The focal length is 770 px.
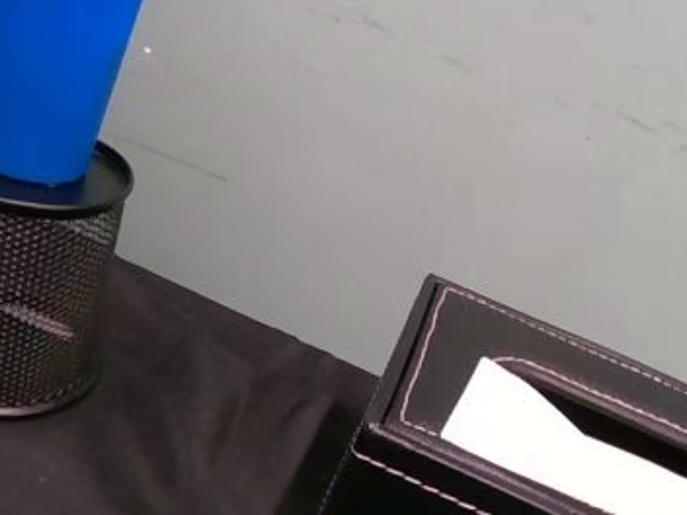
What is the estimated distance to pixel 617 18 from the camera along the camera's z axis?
613 millimetres

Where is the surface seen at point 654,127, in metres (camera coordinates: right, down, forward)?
(0.243, -0.101, 0.633)

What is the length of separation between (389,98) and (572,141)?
6.08 inches

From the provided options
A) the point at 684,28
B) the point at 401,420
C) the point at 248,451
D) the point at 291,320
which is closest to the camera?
the point at 401,420

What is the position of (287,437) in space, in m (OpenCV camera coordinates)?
(-0.026, 0.083, 0.348)

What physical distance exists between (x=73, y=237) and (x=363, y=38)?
44.2cm

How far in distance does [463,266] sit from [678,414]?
41.4 cm

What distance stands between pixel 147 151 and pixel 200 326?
14.99 inches

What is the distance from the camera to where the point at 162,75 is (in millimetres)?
709

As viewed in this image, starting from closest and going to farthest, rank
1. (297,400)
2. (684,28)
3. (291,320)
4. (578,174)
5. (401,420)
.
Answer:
1. (401,420)
2. (297,400)
3. (684,28)
4. (578,174)
5. (291,320)

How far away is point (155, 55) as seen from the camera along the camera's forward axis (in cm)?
70.3

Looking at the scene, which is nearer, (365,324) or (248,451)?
(248,451)

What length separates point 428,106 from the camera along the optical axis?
2.185ft

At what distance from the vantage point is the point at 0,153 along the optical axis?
0.268 meters

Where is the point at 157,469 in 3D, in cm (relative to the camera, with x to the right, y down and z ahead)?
(-7.5, 8.5, 29.9)

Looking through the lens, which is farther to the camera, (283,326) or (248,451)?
(283,326)

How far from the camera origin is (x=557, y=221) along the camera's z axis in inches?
26.59

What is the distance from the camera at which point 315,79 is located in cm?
67.9

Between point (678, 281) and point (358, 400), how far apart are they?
387 millimetres

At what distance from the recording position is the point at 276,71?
2.245 ft

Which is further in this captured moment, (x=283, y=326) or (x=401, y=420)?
(x=283, y=326)

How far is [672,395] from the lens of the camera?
12.20 inches

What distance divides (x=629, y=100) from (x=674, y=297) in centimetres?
17.2
